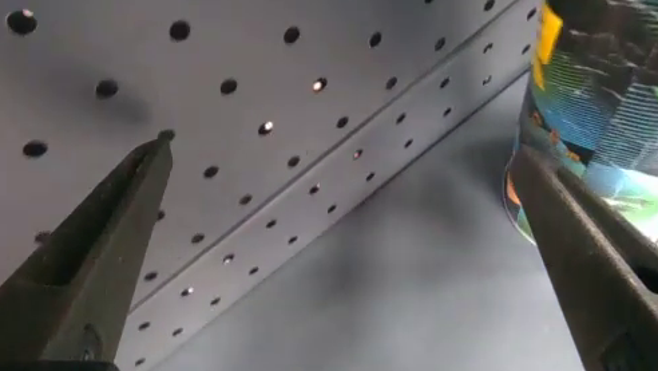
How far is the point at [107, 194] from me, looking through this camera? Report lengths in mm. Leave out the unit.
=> 96
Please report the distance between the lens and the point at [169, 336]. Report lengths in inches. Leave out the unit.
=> 8.7
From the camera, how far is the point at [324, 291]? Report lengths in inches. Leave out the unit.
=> 8.6
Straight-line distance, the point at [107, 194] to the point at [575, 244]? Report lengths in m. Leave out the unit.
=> 0.104
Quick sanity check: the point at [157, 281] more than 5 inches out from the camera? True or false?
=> True
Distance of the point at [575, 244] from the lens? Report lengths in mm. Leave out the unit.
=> 98
